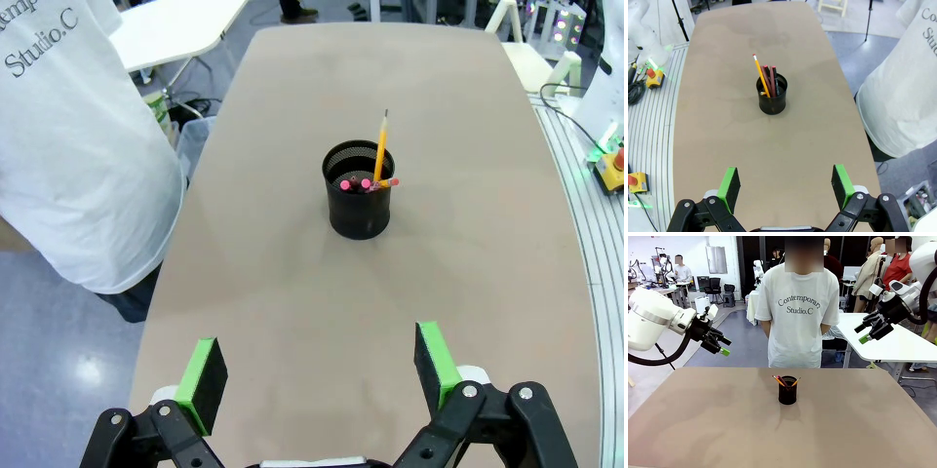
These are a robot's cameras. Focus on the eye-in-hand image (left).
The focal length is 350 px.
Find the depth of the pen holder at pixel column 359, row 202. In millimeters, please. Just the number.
383
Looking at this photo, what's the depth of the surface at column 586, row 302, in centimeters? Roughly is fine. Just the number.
37
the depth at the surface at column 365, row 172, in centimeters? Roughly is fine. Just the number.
44
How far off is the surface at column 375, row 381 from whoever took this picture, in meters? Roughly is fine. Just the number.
0.37
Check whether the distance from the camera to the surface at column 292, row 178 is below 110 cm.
Yes.
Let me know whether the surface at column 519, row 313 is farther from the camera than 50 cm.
No.
